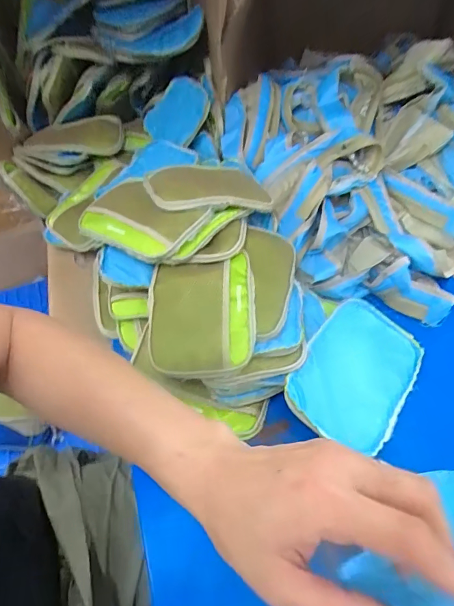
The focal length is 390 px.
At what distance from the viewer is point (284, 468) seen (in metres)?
0.218

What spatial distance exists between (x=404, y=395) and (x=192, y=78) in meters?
0.688

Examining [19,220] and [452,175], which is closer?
[452,175]

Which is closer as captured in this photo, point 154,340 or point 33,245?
point 154,340

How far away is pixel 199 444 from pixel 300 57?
1.087m

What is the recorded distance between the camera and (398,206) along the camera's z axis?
67.1cm

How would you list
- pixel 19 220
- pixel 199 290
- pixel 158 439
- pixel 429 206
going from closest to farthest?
pixel 158 439 < pixel 199 290 < pixel 429 206 < pixel 19 220

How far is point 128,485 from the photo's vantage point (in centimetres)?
48.4

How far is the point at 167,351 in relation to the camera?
527 millimetres

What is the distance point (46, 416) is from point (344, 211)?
53.0cm

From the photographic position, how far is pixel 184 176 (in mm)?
553

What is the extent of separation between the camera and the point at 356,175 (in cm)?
66.2

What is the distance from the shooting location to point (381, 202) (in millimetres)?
654

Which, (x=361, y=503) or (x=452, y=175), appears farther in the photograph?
(x=452, y=175)

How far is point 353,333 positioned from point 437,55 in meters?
0.606

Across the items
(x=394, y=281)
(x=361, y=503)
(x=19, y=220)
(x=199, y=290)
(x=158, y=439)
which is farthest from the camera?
(x=19, y=220)

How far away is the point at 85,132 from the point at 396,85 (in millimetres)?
636

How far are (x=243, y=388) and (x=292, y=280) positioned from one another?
0.163 meters

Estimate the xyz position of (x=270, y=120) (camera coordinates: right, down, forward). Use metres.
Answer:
(0.078, -0.327, 0.691)

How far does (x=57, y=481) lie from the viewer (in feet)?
1.630

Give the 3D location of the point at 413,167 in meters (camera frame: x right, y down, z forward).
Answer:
(0.338, -0.247, 0.702)

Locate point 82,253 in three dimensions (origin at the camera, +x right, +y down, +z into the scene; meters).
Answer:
(-0.255, -0.088, 0.683)

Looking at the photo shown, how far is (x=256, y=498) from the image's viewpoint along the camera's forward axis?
212 mm
